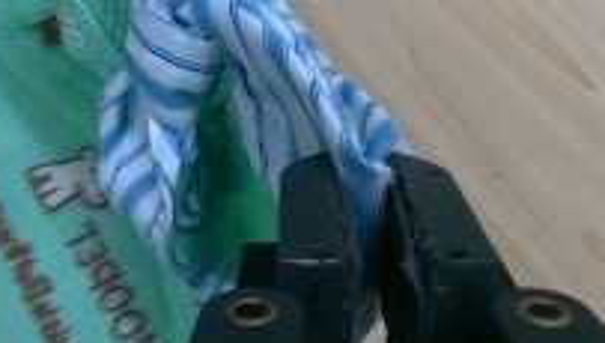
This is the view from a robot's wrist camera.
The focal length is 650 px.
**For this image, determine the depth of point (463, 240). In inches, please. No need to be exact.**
around 3 inches

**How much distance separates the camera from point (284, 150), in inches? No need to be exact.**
around 4 inches

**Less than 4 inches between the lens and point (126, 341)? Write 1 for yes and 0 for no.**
0

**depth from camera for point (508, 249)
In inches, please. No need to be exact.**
around 8 inches

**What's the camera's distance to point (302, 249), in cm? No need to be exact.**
around 8 centimeters

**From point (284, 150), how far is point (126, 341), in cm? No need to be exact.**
around 9 centimeters

